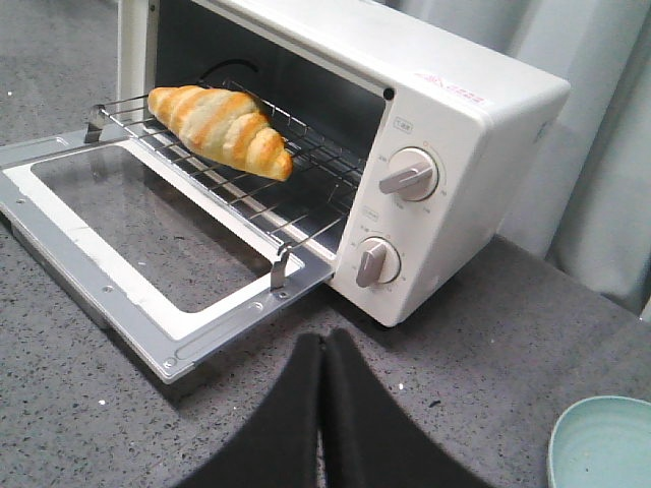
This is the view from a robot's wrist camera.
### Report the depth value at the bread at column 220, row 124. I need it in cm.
41.0 cm

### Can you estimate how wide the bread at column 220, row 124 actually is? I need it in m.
0.064 m

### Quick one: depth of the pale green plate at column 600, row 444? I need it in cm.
37.8 cm

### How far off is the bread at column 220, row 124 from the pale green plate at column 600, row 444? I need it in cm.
38.7 cm

